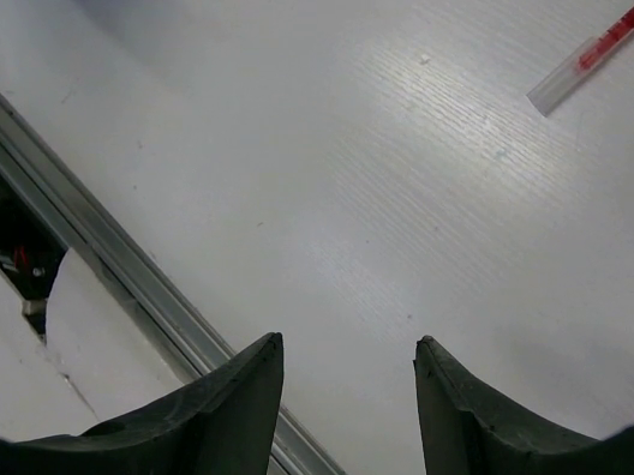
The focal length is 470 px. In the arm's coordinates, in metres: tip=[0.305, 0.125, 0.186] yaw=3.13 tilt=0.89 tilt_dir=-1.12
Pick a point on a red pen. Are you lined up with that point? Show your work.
Red pen: pixel (593, 53)
Going straight down, the gripper lands at: (487, 292)
Error right in the image ≈ 0.055 m
Error up in the image ≈ 0.134 m
Image right, in the arm's axes = (cos(yaw), sin(yaw)) = (cos(3.13), sin(3.13)) = (-1.000, 0.012)
Image up, in the arm's axes = (-sin(yaw), cos(yaw)) = (-0.012, -1.000)
Move = error right × image right + error up × image up = 0.055 × (-1.000, 0.012) + 0.134 × (-0.012, -1.000) = (-0.057, -0.133) m
Target = tip + move = (0.305, 0.125) + (-0.057, -0.133) = (0.248, -0.008) m
Distance to move = √((-0.057)² + (-0.133)²) = 0.145 m
Lined up (within 0.02 m)? 0.145 ≥ 0.02, so no
